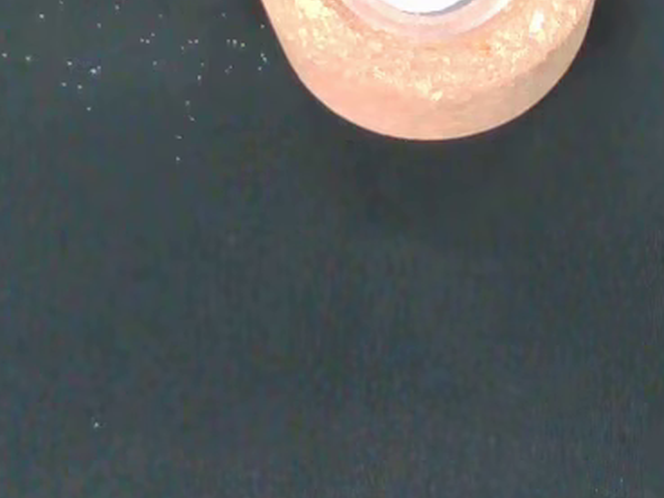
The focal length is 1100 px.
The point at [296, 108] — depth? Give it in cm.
26.5 cm
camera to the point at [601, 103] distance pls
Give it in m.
0.256 m
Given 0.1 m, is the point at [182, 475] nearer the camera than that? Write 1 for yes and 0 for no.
0
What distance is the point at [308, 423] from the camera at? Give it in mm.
250 mm
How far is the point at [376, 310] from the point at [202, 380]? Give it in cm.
4.3 cm
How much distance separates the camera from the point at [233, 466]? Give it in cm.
25.0 cm
